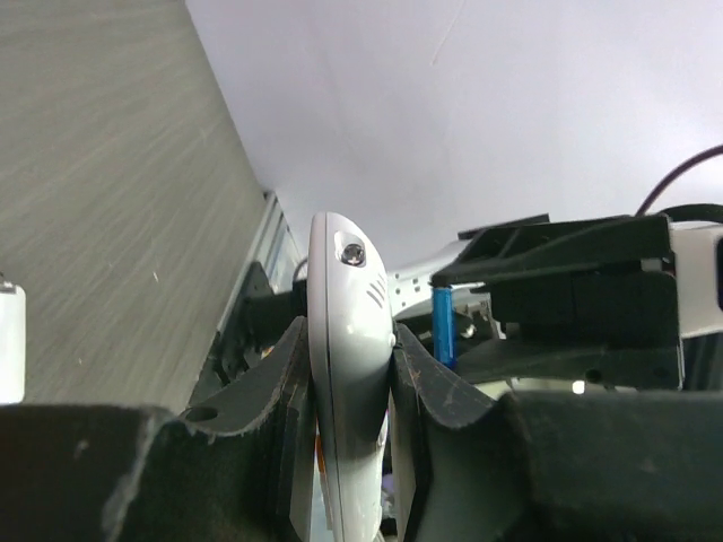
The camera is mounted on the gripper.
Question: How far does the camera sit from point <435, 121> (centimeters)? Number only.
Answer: 69.8

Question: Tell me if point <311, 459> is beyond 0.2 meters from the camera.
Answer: No.

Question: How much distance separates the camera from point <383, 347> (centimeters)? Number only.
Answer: 10.0

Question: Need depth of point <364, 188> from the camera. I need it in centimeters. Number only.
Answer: 75.8

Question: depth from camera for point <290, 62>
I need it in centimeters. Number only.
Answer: 63.5

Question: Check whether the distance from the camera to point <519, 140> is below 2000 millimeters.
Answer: Yes.

